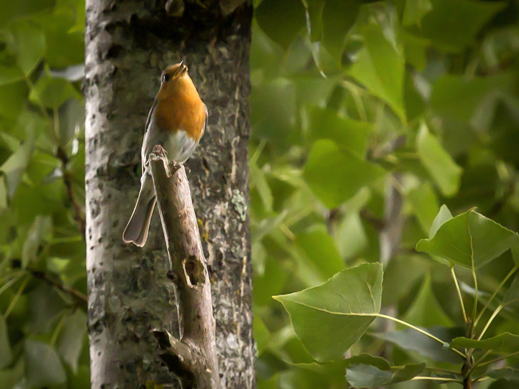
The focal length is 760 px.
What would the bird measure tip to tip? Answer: about 4.8 inches
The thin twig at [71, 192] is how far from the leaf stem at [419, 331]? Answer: about 15.0 inches
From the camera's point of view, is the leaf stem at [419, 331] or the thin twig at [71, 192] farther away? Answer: the thin twig
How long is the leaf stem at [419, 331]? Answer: about 2.7 inches
